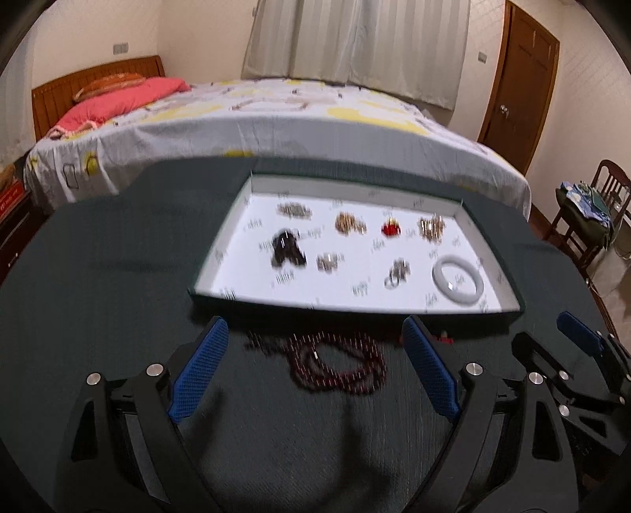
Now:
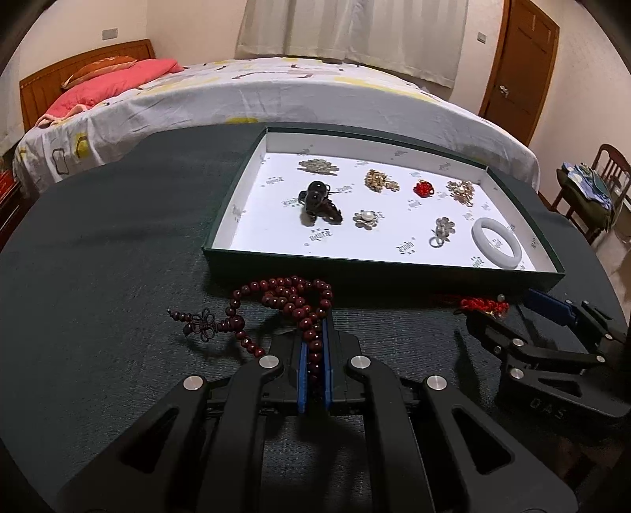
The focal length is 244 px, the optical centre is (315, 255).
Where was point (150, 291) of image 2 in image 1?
[150, 315]
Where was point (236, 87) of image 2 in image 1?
[234, 120]
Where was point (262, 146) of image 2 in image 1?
[246, 191]
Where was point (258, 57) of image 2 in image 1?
[264, 78]
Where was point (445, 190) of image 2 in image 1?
[415, 227]
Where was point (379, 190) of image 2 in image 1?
[346, 232]
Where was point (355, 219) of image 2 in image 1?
[318, 262]
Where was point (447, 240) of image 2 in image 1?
[403, 279]
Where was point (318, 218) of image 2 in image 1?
[286, 261]
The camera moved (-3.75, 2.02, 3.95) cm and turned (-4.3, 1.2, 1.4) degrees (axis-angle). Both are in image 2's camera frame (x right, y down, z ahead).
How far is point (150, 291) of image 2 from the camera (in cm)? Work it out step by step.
Match in image 1: (150, 315)
Lens distortion: too large to triangulate
Depth ≈ 14.1 cm
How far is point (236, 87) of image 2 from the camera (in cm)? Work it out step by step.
Match in image 1: (234, 120)
Lens distortion: too large to triangulate
Depth ≈ 41.3 cm
